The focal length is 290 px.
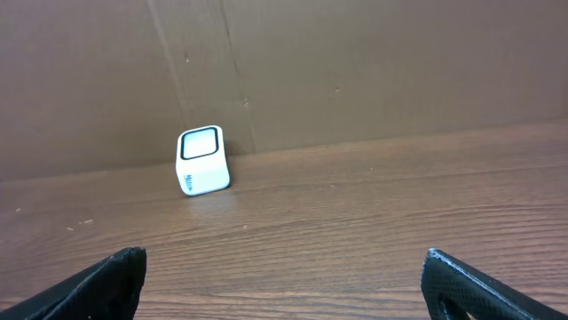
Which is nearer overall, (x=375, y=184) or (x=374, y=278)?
(x=374, y=278)

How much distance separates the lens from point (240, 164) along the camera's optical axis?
0.629 meters

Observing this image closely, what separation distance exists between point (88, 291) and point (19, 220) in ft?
2.275

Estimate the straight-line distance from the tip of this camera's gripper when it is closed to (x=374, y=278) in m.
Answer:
0.249

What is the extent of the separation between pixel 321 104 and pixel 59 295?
0.579 metres

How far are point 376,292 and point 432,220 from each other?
0.136 meters

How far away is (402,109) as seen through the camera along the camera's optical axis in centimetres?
59.0

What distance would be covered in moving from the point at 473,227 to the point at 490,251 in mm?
40

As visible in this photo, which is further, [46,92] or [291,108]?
[46,92]

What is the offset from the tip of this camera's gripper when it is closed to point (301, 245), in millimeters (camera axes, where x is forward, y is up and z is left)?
(272, -76, -25)

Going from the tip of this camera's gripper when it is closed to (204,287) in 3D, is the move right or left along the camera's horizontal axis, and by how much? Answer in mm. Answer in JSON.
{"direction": "left", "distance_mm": 89}

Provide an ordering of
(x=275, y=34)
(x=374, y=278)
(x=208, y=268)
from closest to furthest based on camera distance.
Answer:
(x=374, y=278), (x=208, y=268), (x=275, y=34)

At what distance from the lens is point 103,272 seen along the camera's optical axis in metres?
0.075

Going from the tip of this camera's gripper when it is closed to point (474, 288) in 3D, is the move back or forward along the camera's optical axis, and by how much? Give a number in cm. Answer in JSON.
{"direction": "back", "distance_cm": 2.6}

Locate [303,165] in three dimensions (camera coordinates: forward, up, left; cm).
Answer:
(56.8, -1.3, -4.2)

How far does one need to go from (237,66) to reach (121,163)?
40.4 centimetres

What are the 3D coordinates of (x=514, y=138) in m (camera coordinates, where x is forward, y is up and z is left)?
(0.520, 0.038, -0.424)

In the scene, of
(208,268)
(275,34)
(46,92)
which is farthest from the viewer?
(46,92)

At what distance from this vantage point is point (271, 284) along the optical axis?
1.054ft

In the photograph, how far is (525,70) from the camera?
1.736ft

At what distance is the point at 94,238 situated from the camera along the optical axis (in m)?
0.465

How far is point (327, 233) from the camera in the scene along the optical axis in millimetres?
379

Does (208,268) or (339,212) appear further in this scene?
(339,212)

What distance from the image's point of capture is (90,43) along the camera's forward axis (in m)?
0.611

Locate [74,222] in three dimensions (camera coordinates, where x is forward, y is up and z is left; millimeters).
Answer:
(521, -116, 377)

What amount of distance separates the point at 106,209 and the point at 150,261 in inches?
8.86

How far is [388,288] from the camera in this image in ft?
0.951
